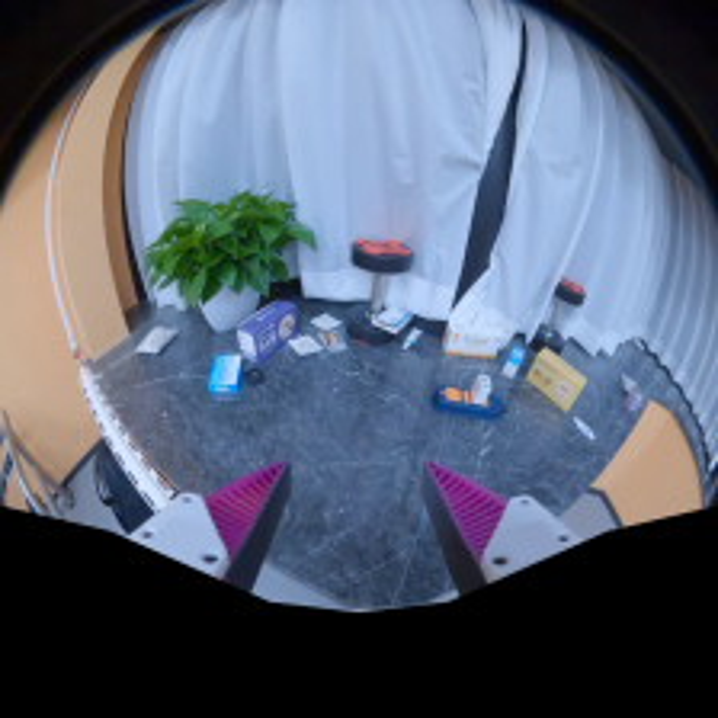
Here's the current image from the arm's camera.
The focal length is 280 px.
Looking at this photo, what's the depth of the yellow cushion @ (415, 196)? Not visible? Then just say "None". None
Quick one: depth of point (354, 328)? About 0.786 m
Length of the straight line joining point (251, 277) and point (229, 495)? About 0.641 m
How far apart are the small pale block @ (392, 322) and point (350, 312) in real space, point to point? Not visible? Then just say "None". About 0.137 m
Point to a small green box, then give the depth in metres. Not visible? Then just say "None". None
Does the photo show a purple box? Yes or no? Yes
